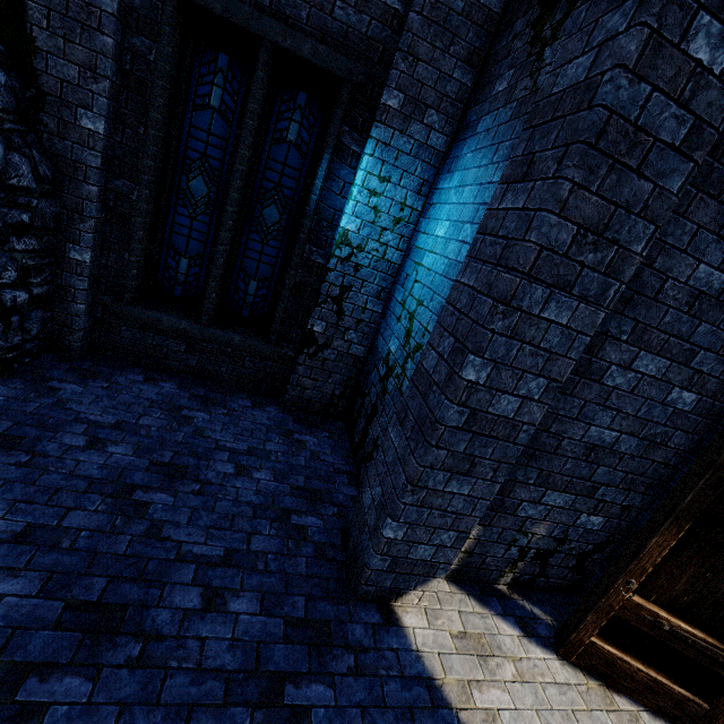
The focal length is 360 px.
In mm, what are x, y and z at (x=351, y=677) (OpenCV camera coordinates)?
(-79, 2313, 2658)

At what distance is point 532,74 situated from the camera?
331cm

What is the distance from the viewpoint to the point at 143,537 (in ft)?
9.98

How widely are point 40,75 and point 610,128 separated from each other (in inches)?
210

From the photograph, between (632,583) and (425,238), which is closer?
(632,583)

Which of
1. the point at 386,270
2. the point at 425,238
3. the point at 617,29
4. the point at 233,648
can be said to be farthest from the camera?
the point at 386,270

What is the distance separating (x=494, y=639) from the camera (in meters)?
3.35

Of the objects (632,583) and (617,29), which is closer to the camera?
(617,29)

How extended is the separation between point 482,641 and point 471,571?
2.00 feet

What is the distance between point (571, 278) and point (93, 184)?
5120 millimetres

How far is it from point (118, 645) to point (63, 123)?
5024 millimetres

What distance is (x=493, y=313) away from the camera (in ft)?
7.72

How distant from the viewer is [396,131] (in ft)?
14.7

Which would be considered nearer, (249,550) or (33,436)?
(249,550)

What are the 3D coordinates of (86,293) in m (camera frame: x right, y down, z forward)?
(-3.59, -0.89, 4.71)

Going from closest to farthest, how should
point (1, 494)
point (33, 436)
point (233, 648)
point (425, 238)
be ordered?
point (233, 648), point (1, 494), point (33, 436), point (425, 238)

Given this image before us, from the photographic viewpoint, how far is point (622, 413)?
3.23 meters

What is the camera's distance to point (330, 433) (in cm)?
553

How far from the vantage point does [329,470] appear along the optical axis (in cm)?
473

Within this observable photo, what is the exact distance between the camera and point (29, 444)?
11.4 feet

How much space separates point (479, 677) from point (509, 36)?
631 cm

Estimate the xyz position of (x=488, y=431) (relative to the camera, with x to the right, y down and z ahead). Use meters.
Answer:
(0.94, 0.52, 2.70)

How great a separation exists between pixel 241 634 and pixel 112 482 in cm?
187
